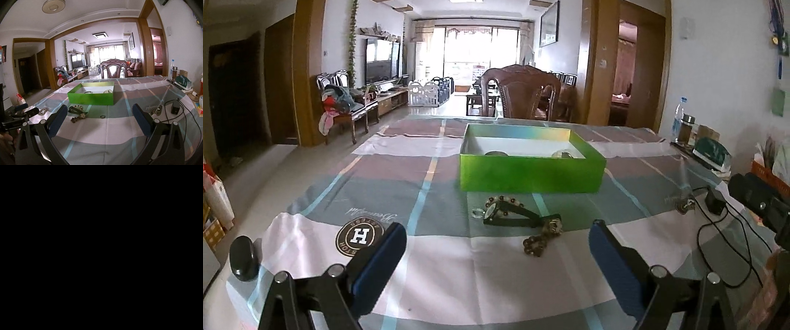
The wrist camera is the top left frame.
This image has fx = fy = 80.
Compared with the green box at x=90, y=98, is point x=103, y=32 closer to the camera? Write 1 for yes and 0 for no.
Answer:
0
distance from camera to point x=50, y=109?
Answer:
39 cm
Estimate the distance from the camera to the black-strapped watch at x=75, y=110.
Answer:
36 cm
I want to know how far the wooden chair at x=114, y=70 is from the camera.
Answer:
122 cm
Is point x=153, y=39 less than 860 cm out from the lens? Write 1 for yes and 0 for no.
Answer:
1
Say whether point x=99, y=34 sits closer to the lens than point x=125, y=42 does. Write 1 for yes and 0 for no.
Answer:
1
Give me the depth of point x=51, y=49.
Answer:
278 cm
